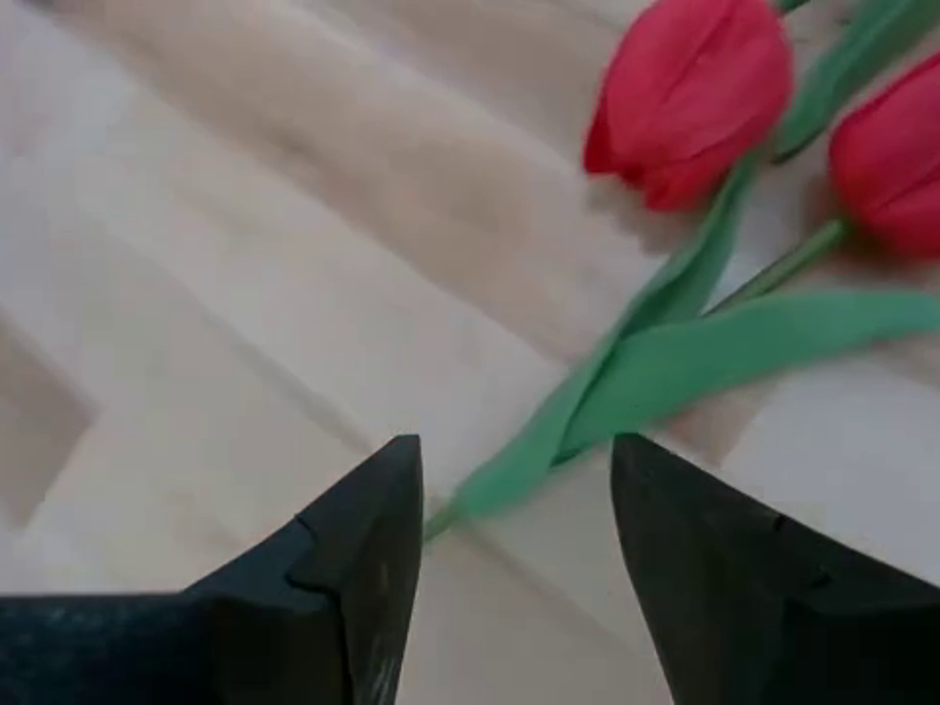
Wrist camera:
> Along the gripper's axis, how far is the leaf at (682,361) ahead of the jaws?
2.8 centimeters
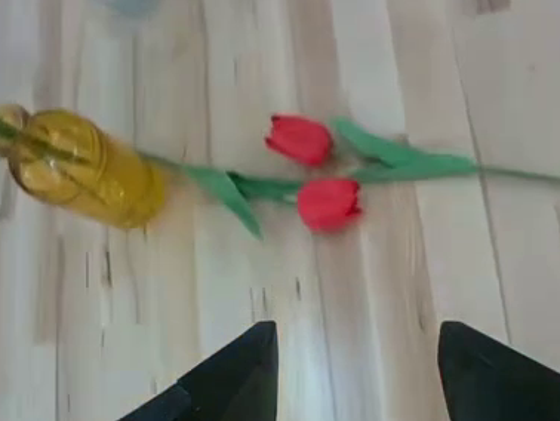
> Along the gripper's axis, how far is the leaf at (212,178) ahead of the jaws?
28.1 centimeters
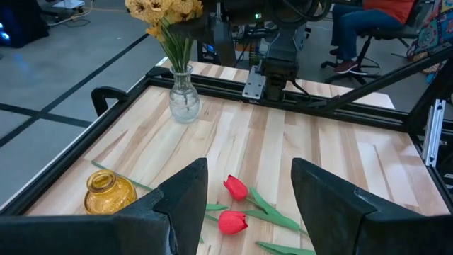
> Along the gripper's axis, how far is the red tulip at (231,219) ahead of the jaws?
18.9 centimeters
